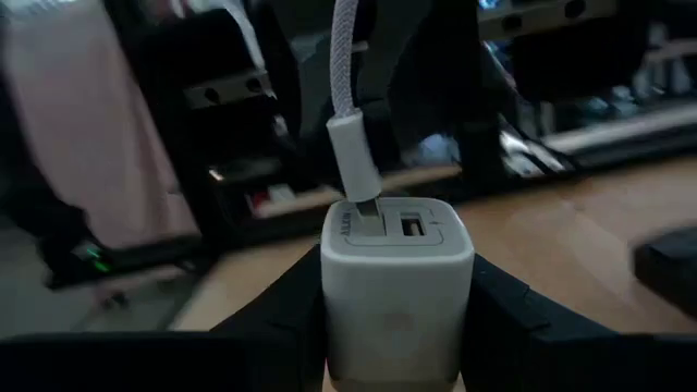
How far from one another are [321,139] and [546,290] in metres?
0.263

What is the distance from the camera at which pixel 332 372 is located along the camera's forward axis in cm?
8.2

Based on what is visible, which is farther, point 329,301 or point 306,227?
point 306,227

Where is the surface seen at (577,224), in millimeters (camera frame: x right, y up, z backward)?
(230, -28, -356)

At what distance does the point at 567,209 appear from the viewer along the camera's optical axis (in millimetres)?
391

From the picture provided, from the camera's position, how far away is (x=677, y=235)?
0.253 m

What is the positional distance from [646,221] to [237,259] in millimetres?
467

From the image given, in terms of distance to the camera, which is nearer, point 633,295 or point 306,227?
point 633,295

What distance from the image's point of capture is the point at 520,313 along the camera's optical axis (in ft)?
0.208

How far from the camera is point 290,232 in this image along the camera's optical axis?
1.608ft

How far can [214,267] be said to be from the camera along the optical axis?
0.481 metres

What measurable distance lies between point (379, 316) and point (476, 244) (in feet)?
1.062

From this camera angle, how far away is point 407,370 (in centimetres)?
8.0

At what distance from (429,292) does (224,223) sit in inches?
17.67

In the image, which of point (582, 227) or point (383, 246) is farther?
point (582, 227)

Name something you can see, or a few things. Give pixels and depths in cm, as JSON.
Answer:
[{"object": "white cube adapter", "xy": [396, 285], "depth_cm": 7.4}]

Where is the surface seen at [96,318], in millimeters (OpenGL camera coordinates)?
(-318, -151, -434)

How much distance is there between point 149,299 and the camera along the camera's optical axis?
0.443m
